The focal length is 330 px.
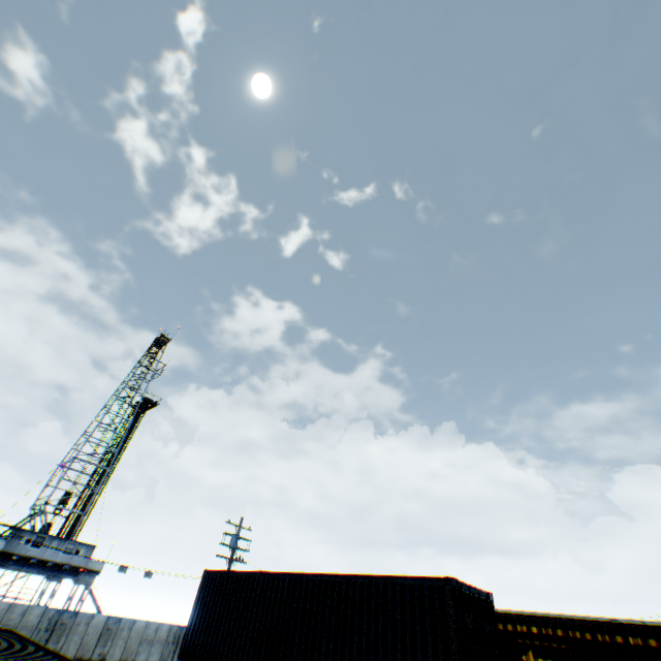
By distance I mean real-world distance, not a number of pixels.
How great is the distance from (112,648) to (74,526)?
15136 mm

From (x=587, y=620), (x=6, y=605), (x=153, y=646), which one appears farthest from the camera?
(x=153, y=646)

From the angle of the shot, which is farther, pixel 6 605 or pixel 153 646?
pixel 153 646

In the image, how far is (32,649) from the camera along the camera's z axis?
1134 centimetres

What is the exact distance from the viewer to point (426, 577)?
9.24m

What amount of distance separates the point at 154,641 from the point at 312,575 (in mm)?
31432

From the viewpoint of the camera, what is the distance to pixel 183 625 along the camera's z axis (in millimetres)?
32406

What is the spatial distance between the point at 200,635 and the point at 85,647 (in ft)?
79.0

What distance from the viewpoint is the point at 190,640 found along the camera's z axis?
13.6 meters

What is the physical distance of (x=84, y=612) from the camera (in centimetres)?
2761

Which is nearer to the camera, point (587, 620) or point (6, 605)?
point (587, 620)

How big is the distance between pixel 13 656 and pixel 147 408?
39.4 metres

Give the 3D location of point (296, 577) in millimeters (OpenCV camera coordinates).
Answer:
(-1215, 8952, 11961)

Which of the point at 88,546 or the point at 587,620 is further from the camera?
the point at 88,546

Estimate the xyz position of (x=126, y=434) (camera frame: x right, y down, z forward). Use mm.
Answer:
(-25806, 13132, 41812)

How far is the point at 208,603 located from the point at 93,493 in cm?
3605

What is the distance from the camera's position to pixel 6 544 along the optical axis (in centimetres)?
2816

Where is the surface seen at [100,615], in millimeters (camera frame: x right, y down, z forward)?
(-19686, 24375, 28312)

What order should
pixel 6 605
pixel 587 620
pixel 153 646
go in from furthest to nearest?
1. pixel 153 646
2. pixel 6 605
3. pixel 587 620

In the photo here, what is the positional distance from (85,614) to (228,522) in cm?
1758

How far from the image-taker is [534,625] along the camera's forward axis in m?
12.9

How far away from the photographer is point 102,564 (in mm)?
33250

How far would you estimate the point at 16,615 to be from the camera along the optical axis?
24875 millimetres
